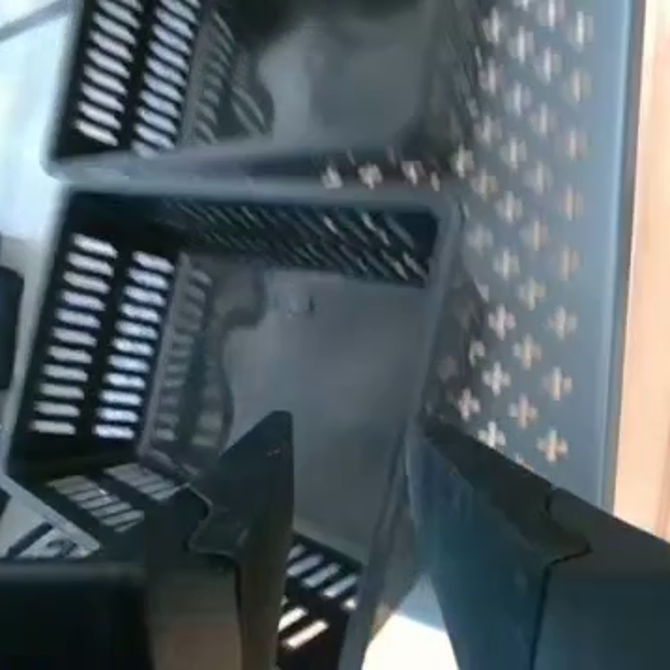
**How far are the gripper fingertips from the black basket at <270, 87>?**
Estimated at 166 mm.

